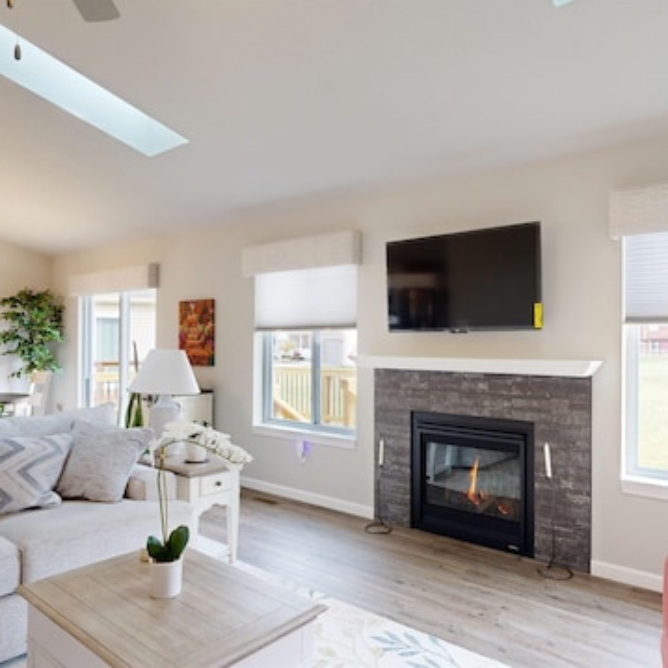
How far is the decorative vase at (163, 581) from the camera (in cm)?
182.9
